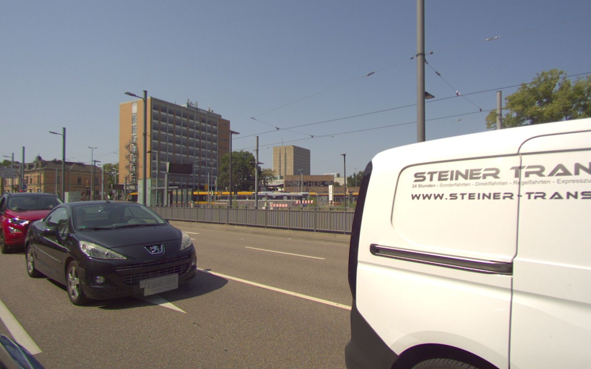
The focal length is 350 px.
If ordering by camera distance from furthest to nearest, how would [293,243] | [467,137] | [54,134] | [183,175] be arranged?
1. [54,134]
2. [183,175]
3. [293,243]
4. [467,137]

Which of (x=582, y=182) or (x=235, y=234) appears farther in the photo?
(x=235, y=234)

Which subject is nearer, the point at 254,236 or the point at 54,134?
the point at 254,236

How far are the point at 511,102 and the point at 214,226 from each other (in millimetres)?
17188

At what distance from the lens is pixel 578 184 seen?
4.67 ft

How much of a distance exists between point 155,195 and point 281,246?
38811mm

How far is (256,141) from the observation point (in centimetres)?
3218

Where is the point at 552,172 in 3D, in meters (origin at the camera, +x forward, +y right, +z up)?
(1.50, 1.13, 0.05)

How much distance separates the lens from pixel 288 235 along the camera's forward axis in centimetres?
1393

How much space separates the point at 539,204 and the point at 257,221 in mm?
14562

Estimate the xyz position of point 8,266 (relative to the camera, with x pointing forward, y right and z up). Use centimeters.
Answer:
(766, -625, -174)

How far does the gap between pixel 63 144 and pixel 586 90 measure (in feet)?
149

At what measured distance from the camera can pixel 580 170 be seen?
1.44m

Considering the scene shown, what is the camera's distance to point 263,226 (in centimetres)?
1547

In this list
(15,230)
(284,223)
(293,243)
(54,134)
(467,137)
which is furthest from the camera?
(54,134)

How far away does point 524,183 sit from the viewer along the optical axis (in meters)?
1.56

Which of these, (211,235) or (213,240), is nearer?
(213,240)

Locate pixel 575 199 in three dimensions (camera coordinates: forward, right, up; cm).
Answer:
(142, 116, -6)

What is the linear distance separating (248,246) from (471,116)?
9.87 meters

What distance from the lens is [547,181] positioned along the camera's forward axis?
151 centimetres

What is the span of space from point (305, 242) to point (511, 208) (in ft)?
37.3

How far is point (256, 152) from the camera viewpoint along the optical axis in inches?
1263

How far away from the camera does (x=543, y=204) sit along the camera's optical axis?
146cm
